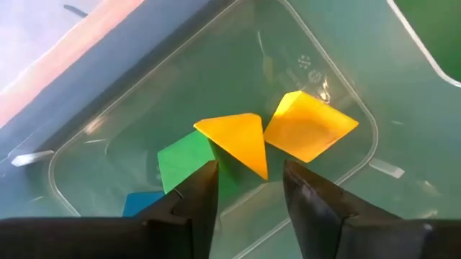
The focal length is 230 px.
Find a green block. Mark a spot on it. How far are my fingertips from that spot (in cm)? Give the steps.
Where the fingertips would meet: at (253, 172), depth ≈ 11.0 cm
Green block: at (183, 162), depth ≈ 12.1 cm
Ahead = object depth - fingertip depth = 12.1 - 11.0 = 1.1 cm
Right of the fingertips ≈ -3.5 cm
Down from the fingertips ≈ -0.3 cm
Total distance = √(ahead² + right² + down²) = √(1.1² + (-3.5)² + (-0.3)²) = 3.7 cm
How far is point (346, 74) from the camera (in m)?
0.130
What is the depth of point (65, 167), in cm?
13.5
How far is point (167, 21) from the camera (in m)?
0.115
